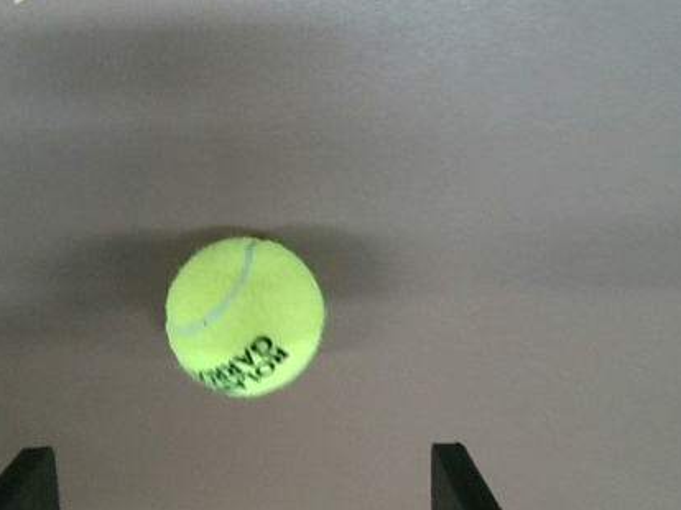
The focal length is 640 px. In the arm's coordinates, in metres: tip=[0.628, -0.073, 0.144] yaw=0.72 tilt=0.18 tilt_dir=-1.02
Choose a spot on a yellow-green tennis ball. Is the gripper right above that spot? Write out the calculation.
Yellow-green tennis ball: at (244, 301)
Going straight down, the gripper lands at: (263, 312)
Gap right in the image ≈ -0.007 m
Gap up in the image ≈ 0.004 m
Image right, in the arm's axes = (cos(yaw), sin(yaw)) = (cos(0.72), sin(0.72)) = (0.752, 0.659)
Image up, in the arm's axes = (-sin(yaw), cos(yaw)) = (-0.659, 0.752)
Move = gap right * image right + gap up * image up = -0.007 * (0.752, 0.659) + 0.004 * (-0.659, 0.752) = (-0.008, -0.002) m
New position = tip + move = (0.628, -0.073) + (-0.008, -0.002) = (0.620, -0.075) m
Length of the move = sqrt((-0.008)^2 + (-0.002)^2) = 0.008 m
Lined up (within 0.02 m)? 0.008 < 0.02, so yes
